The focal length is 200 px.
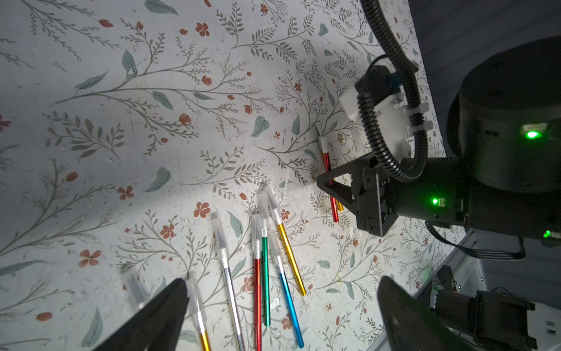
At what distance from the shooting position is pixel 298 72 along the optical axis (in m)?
0.31

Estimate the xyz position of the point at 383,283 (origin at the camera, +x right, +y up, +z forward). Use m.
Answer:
(0.048, -0.047, 0.091)

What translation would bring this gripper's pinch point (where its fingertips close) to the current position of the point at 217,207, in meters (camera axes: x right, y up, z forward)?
(-0.069, 0.017, 0.123)

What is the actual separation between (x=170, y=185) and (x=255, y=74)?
17.1cm

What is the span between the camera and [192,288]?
0.19 meters

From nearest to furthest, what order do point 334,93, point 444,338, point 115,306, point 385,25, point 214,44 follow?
point 444,338, point 385,25, point 115,306, point 214,44, point 334,93

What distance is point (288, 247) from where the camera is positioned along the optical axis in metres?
0.25

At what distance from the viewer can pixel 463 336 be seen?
41.6 cm

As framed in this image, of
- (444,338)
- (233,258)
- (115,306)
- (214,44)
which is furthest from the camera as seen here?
(214,44)

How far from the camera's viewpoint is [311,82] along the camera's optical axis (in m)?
0.32

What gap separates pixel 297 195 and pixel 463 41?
0.63m

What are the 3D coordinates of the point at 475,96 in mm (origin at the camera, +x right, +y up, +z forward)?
(111, 42, 111)

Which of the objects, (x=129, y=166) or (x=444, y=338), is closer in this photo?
(x=444, y=338)

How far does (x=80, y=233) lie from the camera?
16.1cm

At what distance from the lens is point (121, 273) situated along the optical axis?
0.17 m

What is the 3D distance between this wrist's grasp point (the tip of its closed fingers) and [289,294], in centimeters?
17.0

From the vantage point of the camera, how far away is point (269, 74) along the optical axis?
0.909 feet

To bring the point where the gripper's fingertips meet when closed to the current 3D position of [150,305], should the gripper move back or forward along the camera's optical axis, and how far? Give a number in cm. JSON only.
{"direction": "back", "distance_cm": 2.0}

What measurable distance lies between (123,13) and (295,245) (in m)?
0.30

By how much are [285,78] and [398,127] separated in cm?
17.2

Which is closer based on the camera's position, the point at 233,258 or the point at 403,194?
the point at 403,194

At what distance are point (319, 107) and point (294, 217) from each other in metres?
0.17

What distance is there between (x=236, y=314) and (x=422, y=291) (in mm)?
402

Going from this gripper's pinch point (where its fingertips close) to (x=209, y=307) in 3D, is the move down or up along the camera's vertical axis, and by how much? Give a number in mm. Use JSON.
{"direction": "down", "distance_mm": 76}

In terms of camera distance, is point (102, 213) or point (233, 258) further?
point (233, 258)

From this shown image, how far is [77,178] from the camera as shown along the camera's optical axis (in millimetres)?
164

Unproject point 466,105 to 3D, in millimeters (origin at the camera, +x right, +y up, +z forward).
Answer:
(107, 38, 113)
